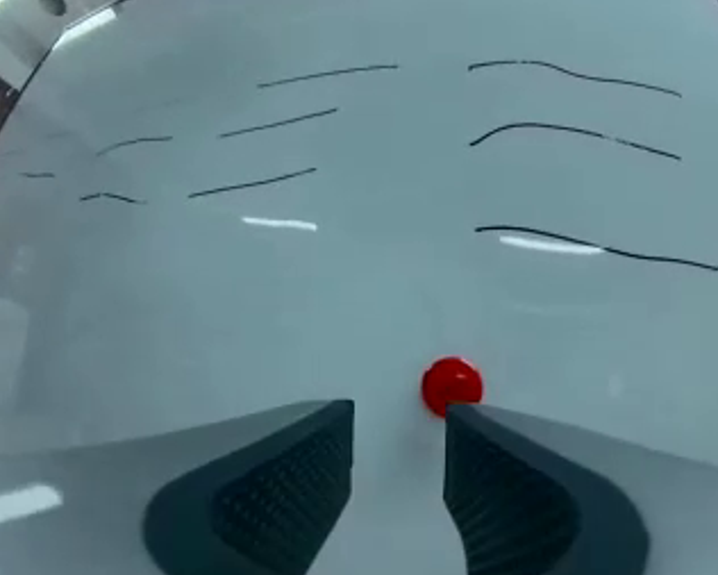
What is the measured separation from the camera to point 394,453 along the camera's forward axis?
0.14 meters

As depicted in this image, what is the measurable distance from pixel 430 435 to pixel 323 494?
0.203 feet

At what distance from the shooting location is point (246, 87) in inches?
9.25

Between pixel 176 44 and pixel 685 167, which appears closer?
pixel 685 167

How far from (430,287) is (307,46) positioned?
212 mm

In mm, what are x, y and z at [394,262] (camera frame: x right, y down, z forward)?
(17, -12, 164)

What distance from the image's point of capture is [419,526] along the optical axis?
132mm

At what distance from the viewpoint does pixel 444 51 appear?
7.28 inches

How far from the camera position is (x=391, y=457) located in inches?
5.64

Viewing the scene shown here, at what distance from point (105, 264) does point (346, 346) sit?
203 mm

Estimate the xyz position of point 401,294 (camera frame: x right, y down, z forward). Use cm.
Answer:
(1.9, 0.3, 15.9)

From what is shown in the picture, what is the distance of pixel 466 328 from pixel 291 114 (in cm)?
17.5

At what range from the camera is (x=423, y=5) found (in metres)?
0.20

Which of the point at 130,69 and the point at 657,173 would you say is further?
the point at 130,69

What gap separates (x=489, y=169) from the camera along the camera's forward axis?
15.8 centimetres

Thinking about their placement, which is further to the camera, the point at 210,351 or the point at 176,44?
the point at 176,44

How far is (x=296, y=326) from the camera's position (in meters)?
0.17

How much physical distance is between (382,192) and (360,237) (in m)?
0.03

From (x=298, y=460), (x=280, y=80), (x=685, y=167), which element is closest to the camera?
(x=298, y=460)

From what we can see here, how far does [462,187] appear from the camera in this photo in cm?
16.0

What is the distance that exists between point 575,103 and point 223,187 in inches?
8.68

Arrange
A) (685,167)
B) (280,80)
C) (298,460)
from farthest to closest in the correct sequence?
(280,80) → (685,167) → (298,460)

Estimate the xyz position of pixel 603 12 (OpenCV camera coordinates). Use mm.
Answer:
(164, -183, 152)
